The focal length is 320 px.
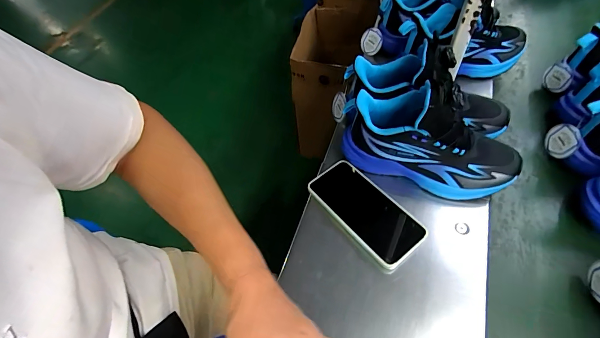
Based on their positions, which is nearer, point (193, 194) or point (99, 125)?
point (99, 125)

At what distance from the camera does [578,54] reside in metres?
0.520

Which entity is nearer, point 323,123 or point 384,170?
point 384,170

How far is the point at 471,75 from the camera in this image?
0.569 m

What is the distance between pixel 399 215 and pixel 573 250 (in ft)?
0.793

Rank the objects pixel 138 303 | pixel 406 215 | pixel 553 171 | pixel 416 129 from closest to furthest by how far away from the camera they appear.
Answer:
pixel 138 303 → pixel 416 129 → pixel 406 215 → pixel 553 171

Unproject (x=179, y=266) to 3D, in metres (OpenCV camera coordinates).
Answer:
(-0.157, 0.126, 0.417)

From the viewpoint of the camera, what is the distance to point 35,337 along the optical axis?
175mm

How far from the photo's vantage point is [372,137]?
1.393 ft

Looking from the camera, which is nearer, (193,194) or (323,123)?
(193,194)

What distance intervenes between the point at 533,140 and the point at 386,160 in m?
0.278

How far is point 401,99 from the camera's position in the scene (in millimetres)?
434

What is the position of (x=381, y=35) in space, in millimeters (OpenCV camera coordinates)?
(155, -254, 613)

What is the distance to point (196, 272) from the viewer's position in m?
0.420

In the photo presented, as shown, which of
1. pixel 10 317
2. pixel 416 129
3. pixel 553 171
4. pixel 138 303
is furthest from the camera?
pixel 553 171

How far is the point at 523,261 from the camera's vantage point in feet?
1.348

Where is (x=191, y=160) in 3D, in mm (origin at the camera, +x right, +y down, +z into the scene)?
(-105, -8, 310)

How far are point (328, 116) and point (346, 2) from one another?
400 millimetres

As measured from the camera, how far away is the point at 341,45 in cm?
127.8

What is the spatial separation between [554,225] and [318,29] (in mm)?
1063

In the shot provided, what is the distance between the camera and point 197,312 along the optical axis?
393 mm

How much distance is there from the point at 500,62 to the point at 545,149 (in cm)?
17.0

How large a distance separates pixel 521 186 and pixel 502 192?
3.6cm
